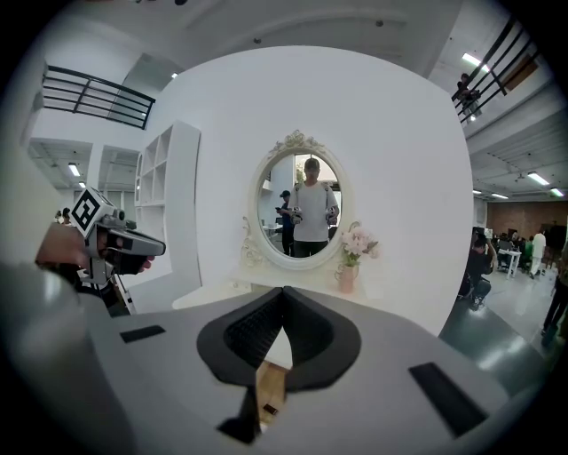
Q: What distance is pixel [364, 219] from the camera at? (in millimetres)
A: 543
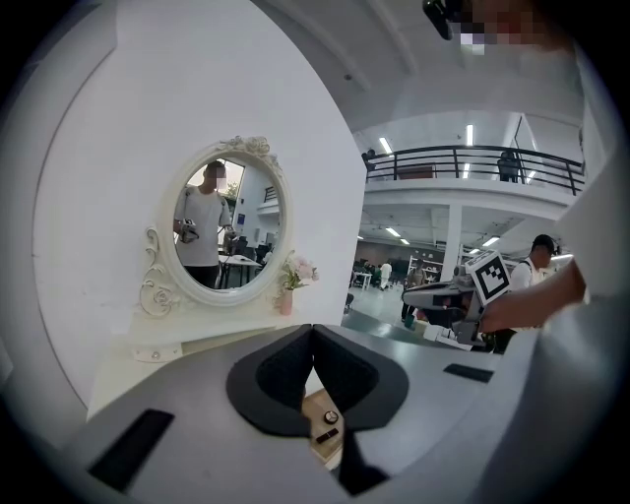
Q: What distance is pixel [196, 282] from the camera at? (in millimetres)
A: 458
